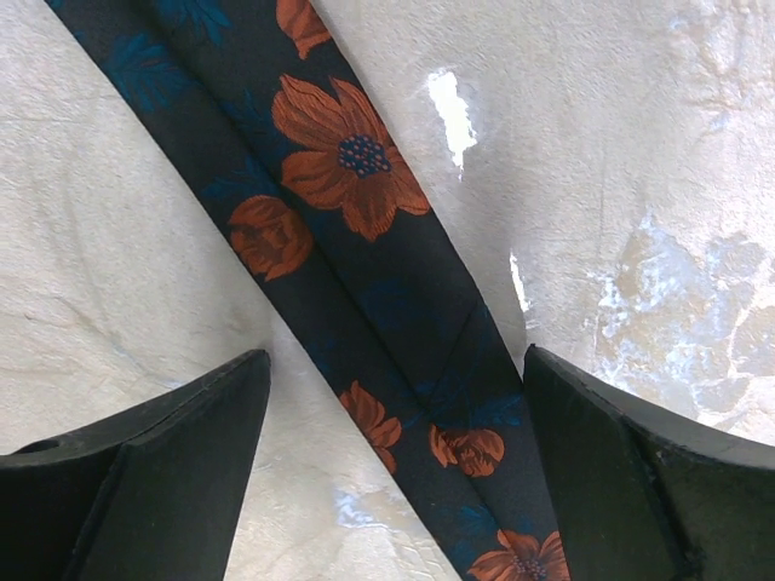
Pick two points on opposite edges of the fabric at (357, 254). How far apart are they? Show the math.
Real size ~ 5.4 cm
Edge pixels: (278, 311), (428, 203)
Apparent size = sqrt((428 - 278)**2 + (311 - 203)**2) = 185 px
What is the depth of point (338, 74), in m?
0.118
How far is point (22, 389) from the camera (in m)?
0.152
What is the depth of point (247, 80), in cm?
11.7
